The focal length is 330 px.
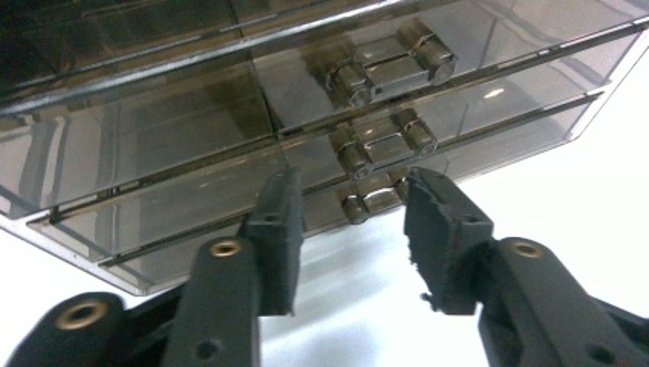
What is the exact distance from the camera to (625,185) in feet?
0.524

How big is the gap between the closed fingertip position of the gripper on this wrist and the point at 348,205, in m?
0.030

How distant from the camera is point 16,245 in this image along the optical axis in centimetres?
17.3

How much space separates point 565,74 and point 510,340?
11.5 cm

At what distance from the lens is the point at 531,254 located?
0.068 meters

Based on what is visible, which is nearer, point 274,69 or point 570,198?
point 274,69

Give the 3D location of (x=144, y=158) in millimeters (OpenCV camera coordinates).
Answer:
(-51, -7, 93)

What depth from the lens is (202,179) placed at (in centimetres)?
10.9

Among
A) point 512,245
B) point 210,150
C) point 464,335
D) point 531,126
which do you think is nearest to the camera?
point 512,245

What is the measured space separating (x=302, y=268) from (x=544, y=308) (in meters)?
0.108

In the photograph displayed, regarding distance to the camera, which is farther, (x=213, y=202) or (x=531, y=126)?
(x=531, y=126)

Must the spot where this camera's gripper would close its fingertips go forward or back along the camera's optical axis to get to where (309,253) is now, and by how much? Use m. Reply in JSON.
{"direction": "forward", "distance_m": 0.041}

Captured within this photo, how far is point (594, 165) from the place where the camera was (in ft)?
0.549

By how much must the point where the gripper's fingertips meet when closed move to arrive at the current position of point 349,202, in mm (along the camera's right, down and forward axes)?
(1, 1, 30)

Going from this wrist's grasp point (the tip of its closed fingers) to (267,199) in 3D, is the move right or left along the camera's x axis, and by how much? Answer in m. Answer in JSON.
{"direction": "left", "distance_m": 0.024}

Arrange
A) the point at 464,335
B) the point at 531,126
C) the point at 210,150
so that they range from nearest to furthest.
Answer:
the point at 210,150, the point at 464,335, the point at 531,126

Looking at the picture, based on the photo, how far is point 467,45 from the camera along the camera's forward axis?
0.101 meters

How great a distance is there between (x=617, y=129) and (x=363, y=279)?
0.532 ft

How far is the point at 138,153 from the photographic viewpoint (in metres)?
0.091

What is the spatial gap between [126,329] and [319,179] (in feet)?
0.269

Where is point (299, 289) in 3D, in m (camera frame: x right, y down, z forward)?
(-0.011, 0.046, 0.146)

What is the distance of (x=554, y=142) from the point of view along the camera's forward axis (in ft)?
0.560

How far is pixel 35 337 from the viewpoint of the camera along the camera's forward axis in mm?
53

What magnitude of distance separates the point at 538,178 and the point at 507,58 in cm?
8.1

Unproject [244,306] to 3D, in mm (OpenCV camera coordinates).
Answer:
(-14, 21, 57)

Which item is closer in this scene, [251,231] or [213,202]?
[251,231]

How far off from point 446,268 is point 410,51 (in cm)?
6.0
